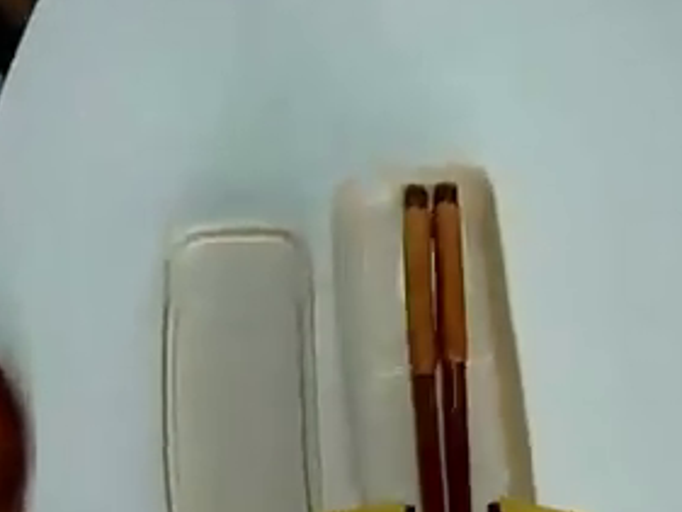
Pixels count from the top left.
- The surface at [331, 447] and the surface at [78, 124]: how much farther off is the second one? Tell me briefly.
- The gap is 5.1 centimetres.
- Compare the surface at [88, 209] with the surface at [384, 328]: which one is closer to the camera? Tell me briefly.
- The surface at [384, 328].
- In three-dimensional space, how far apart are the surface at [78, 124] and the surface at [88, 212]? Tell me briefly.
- approx 4.8 centimetres
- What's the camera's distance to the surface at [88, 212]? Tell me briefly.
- About 19.9 centimetres.
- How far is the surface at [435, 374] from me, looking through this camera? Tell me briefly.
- Around 16.2 centimetres.
